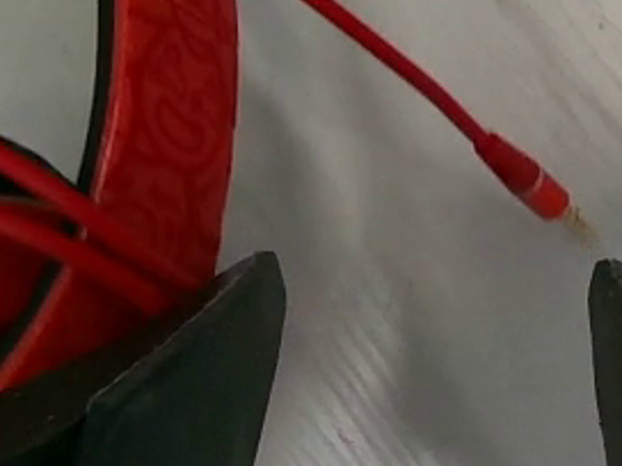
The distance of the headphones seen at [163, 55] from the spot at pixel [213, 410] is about 5.3 cm.
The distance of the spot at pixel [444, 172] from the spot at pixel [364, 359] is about 4.2 cm.
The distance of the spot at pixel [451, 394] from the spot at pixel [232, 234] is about 5.8 cm.
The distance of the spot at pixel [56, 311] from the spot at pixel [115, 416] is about 4.1 cm.
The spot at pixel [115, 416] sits 8.7 cm from the camera.
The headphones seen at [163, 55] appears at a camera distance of 13.6 cm.
